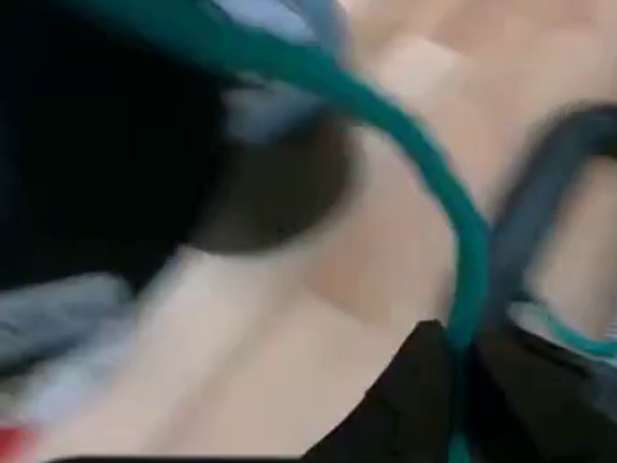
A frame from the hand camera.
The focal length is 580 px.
What's the camera depth reading for the surface at 575,305?
a) 130mm
b) 401mm
c) 228mm
c) 228mm
The surface at 568,57: more than 210mm from the lens or not?
a) Yes
b) No
a) Yes
Please identify which of the surface at 546,22 and the surface at 560,342 is nearest the camera.
a) the surface at 560,342
b) the surface at 546,22
a) the surface at 560,342
Guess how far the surface at 328,246 is from the lens.
a) 265mm
b) 137mm
c) 71mm
d) 37mm
a) 265mm
Is distance camera to the surface at 440,310 smaller than 400mm?
a) No
b) Yes
b) Yes
